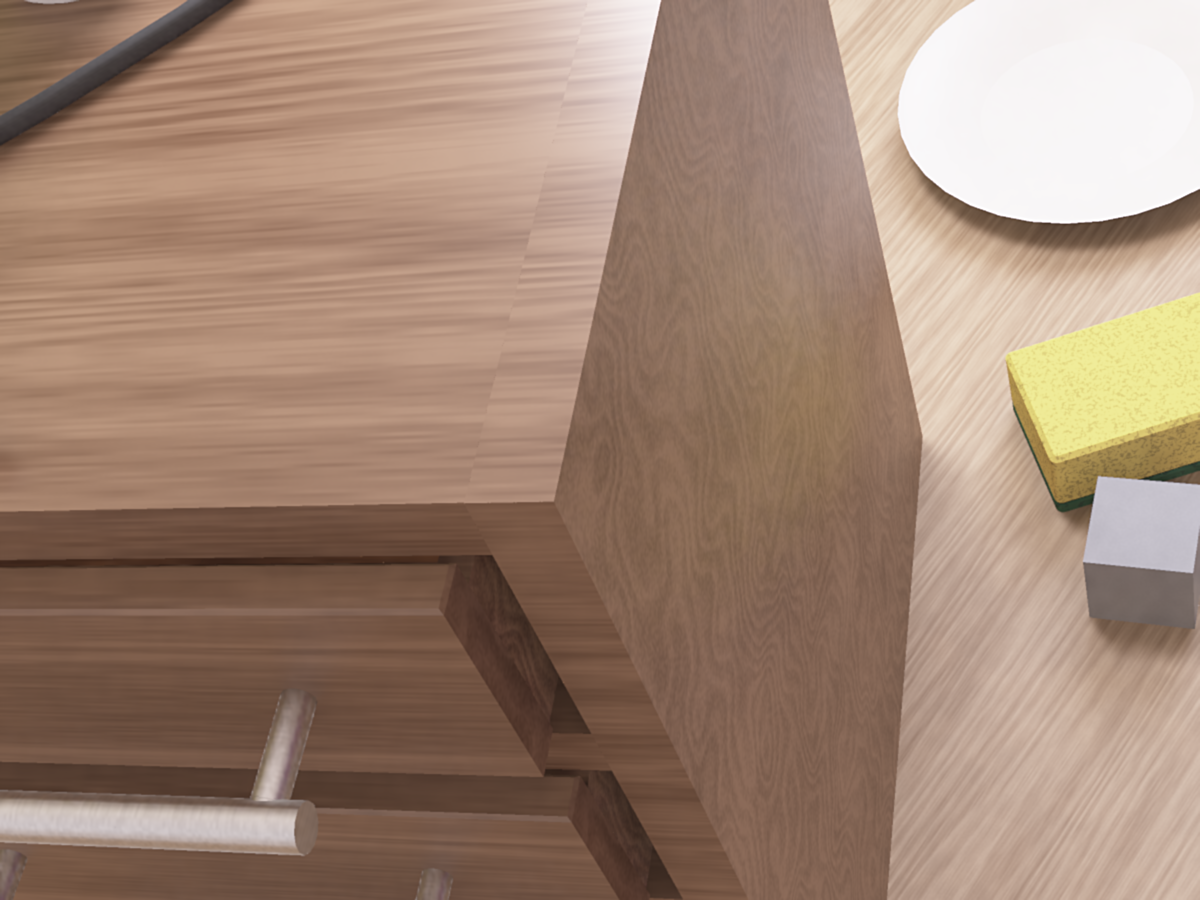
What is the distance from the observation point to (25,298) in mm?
420

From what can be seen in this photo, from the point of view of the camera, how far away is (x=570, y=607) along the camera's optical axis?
37.5 cm

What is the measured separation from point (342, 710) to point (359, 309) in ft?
0.284

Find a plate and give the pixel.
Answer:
(1059, 106)

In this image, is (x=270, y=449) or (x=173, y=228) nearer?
(x=270, y=449)

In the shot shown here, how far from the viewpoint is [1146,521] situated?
70.6 cm

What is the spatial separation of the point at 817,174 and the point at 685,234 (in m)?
0.168

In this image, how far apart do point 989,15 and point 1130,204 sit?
15.2 cm

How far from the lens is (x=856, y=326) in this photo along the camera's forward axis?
2.153 feet

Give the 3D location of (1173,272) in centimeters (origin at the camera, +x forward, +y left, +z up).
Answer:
(82.4, -25.3, 7.8)

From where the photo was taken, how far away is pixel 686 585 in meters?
0.431

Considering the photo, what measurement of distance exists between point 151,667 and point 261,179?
4.40 inches

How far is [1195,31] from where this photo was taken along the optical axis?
894 millimetres

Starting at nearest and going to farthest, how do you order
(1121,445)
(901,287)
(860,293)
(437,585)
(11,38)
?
(437,585) → (11,38) → (860,293) → (1121,445) → (901,287)

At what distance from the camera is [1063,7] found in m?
0.927

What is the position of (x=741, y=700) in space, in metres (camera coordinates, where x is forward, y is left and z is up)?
(0.479, -0.036, -0.064)

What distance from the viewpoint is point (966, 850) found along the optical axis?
0.689 m

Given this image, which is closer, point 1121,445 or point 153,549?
point 153,549
